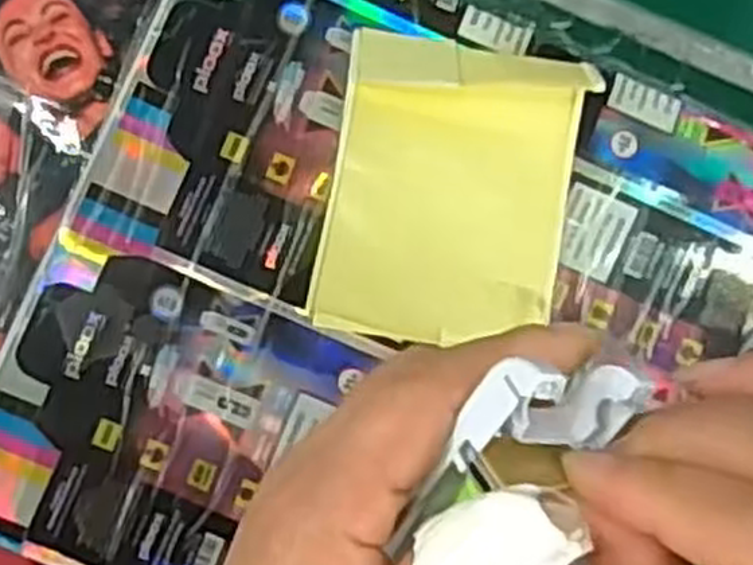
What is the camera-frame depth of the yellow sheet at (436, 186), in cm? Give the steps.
Edges: (476, 48), (424, 344)
Actual size across the line of sight ~ 13.9 cm
Size in pixels = sqrt((476 - 424)**2 + (344 - 48)**2) = 301 px
Focal length ~ 990 px
Depth = focal length * actual size / size in pixels = 990 * 13.9 / 301 = 45.7 cm
